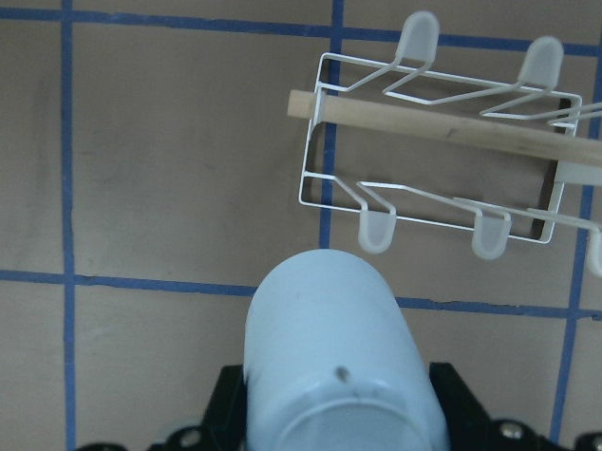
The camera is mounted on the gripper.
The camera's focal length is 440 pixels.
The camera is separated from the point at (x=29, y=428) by 43.9 cm.
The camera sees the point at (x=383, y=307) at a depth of 15.0 cm.
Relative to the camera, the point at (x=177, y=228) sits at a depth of 41.0 cm.
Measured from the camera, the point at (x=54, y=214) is 41.0 cm away.
